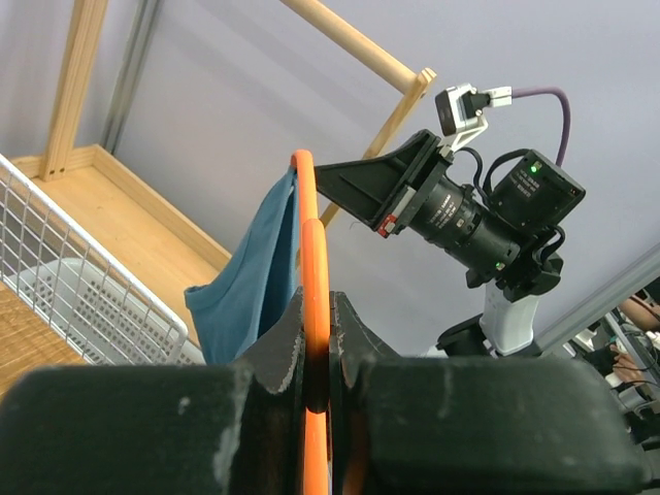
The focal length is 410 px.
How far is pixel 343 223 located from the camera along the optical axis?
2.782 ft

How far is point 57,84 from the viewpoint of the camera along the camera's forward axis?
0.710 m

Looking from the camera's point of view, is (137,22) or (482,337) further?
(137,22)

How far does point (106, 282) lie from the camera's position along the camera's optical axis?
0.610 m

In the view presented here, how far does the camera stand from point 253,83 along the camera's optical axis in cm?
81.0

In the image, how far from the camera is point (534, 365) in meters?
0.035

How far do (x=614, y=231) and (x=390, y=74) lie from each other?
0.455 meters

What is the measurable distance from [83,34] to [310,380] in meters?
0.798

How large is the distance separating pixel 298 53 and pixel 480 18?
0.321 m

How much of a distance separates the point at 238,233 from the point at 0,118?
1.622ft

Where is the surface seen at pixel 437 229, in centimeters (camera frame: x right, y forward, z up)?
(9.8, 37.0, 1.8)

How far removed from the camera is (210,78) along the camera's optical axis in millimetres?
843

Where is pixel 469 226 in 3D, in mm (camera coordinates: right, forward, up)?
(126, 366, 21)

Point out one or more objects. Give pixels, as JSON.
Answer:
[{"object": "orange hanger", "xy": [312, 258]}]

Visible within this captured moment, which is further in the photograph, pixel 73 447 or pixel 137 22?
pixel 137 22

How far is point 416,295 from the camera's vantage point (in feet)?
2.774

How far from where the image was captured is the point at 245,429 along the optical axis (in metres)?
0.038

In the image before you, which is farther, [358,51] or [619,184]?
[619,184]
